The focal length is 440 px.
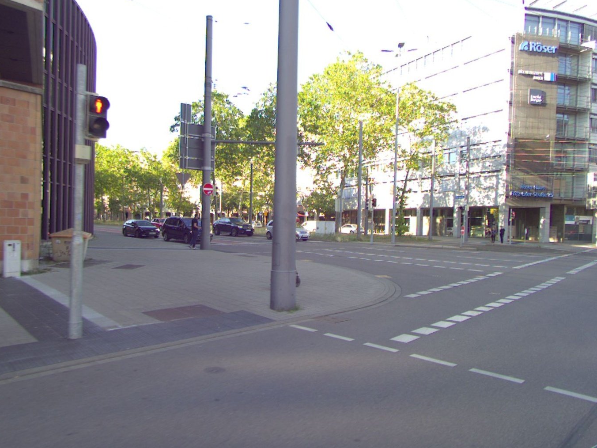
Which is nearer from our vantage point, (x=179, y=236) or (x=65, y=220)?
(x=65, y=220)

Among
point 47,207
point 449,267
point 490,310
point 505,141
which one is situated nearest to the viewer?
point 490,310

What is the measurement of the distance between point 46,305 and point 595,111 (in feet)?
198

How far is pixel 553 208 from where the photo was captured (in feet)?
171

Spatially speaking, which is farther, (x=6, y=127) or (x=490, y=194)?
(x=490, y=194)

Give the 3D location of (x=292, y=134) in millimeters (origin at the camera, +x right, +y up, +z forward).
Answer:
(-129, 1563, 8035)

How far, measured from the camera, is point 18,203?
397 inches

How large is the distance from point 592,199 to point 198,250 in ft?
160

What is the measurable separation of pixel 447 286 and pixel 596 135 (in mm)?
51659

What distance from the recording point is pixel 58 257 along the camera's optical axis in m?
13.0

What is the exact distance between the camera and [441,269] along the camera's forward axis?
51.8 feet

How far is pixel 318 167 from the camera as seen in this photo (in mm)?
50724

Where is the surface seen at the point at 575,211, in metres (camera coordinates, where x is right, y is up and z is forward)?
(32.21, 1.35, 55.17)

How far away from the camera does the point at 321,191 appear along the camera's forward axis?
72.8m

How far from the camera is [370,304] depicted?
29.2 feet

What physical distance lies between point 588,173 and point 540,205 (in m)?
6.21

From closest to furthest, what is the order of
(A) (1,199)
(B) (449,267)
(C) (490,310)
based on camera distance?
(C) (490,310), (A) (1,199), (B) (449,267)

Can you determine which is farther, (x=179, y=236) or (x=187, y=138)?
(x=179, y=236)

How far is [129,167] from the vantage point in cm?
5834

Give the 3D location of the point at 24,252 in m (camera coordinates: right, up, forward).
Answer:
(-6.78, -0.66, 10.21)

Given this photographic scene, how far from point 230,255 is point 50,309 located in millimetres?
11419

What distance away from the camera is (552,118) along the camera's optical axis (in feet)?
166

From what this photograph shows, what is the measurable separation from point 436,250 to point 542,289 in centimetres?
1350
